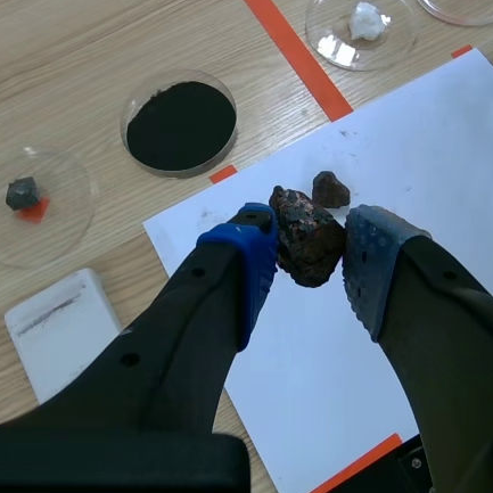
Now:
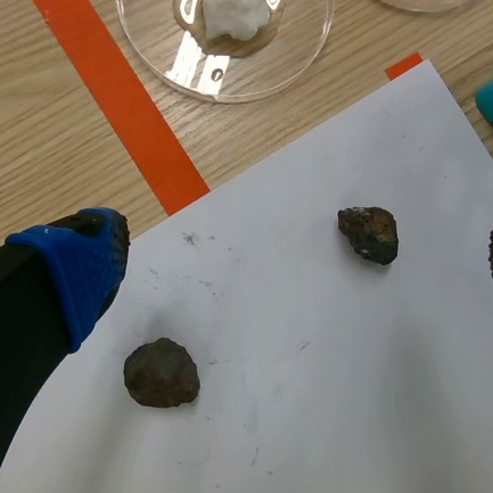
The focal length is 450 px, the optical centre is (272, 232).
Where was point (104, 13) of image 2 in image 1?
[298, 31]
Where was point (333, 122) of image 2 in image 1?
[421, 79]
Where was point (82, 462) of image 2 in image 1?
hidden
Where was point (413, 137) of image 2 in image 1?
[469, 86]
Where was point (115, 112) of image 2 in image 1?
[303, 74]
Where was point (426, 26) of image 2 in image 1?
[474, 32]
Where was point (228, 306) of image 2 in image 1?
[364, 166]
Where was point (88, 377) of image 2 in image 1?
hidden
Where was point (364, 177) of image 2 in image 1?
[440, 105]
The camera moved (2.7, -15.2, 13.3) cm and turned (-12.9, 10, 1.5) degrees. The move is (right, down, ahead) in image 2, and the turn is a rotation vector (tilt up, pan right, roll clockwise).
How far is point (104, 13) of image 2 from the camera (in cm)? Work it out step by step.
In image 1: (298, 31)
Lens distortion: small
With the camera's turn undone = (298, 31) rotated by (12.9, -10, -1.5) degrees = (209, -108)
Shift in y = -108 - 13 = -121 px
Pixels from centre = -108 - 232 = -340 px
Depth = (focal length * move down - pixels from centre * move ahead) / shift = (450 * (-15.2) - (-340) * 13.3) / (-121) = (-6840 - (-4522)) / (-121) = -2318 / (-121) = 19.2 cm
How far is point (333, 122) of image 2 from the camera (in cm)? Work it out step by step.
In image 1: (421, 79)
Lens distortion: small
With the camera's turn undone = (421, 79) rotated by (12.9, -10, -1.5) degrees = (343, -39)
Shift in y = -39 - 122 = -161 px
Pixels from centre = -39 - 232 = -271 px
Depth = (focal length * move down - pixels from centre * move ahead) / shift = (450 * (-15.2) - (-271) * 13.3) / (-161) = (-6840 - (-3604.3)) / (-161) = -3235.7 / (-161) = 20.1 cm
